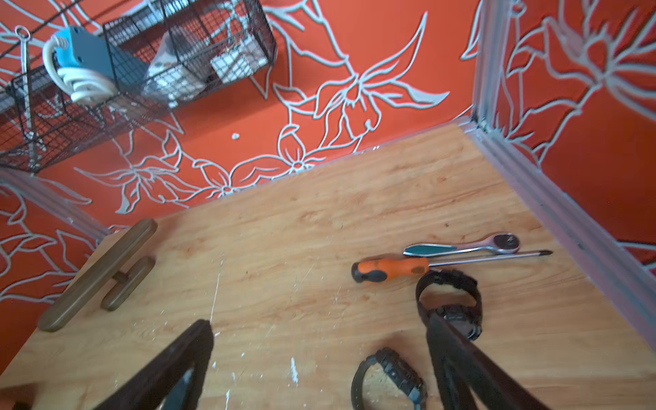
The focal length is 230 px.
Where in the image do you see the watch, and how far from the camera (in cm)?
[461, 319], 24.4 cm

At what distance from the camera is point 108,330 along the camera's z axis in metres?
0.482

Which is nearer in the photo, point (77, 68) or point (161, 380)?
point (161, 380)

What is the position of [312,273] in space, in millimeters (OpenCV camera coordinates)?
(-14, 120, 400)

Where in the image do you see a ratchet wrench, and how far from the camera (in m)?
(497, 244), 0.313 m

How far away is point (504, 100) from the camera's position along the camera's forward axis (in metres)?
0.477

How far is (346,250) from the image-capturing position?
1.337 ft

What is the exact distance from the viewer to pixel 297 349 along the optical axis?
1.080 feet

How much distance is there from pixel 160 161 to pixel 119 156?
0.355ft

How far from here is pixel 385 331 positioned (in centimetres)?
30.6

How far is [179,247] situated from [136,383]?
2.001 ft

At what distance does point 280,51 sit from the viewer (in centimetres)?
47.4

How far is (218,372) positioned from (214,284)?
155mm

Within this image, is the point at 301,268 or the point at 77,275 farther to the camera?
the point at 77,275

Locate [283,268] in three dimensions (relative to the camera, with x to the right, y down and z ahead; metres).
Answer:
(-0.071, 0.119, 0.431)

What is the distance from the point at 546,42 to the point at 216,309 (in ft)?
2.239

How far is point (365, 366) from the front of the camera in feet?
0.893

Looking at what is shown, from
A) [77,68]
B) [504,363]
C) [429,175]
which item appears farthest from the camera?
[429,175]

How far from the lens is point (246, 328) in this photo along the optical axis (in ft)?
1.235
